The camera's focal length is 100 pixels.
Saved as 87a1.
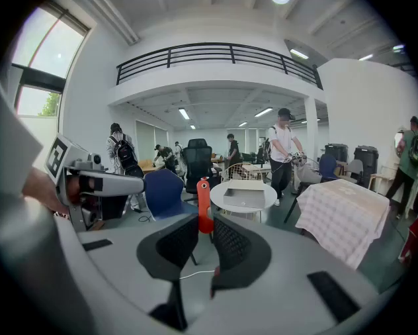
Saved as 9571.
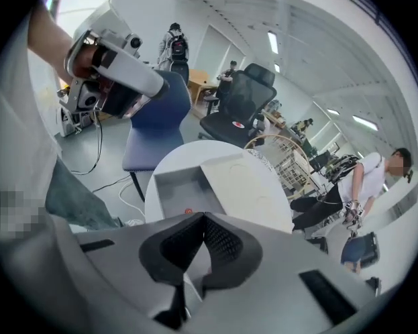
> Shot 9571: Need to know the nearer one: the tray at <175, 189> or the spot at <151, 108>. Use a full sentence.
Of the tray at <175, 189> and the spot at <151, 108>, the camera is closer to the tray at <175, 189>.
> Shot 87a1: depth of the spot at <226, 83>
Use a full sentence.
The estimated depth of the spot at <226, 83> from the camera is 1.72 m.
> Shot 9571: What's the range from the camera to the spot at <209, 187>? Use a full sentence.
The range from the camera to the spot at <209, 187> is 0.27 m.
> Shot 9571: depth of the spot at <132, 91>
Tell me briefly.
The depth of the spot at <132, 91> is 0.09 m.
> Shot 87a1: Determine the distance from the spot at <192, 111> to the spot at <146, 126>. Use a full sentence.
Between the spot at <192, 111> and the spot at <146, 126>, the distance is 2.08 m.
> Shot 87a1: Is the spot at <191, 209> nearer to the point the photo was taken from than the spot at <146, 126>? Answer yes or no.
yes
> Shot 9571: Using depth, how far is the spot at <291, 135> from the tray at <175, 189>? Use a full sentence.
The spot at <291, 135> and the tray at <175, 189> sit about 3.84 m from each other.
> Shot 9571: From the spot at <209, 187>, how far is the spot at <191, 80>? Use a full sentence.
The Euclidean distance from the spot at <209, 187> to the spot at <191, 80> measures 3.29 m.
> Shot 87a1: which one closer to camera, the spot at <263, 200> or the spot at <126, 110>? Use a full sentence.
Looking at the spot at <263, 200> and the spot at <126, 110>, what sits nearer the lens is the spot at <263, 200>.
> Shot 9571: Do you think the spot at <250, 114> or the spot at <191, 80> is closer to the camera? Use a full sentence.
Depth-wise, of the spot at <250, 114> and the spot at <191, 80>, the nearer is the spot at <250, 114>.
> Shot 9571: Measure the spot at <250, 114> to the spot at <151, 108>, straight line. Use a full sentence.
Going straight from the spot at <250, 114> to the spot at <151, 108> covers 1.03 m.
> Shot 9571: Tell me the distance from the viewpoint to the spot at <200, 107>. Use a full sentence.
The estimated depth of the spot at <200, 107> from the camera is 2.50 m.
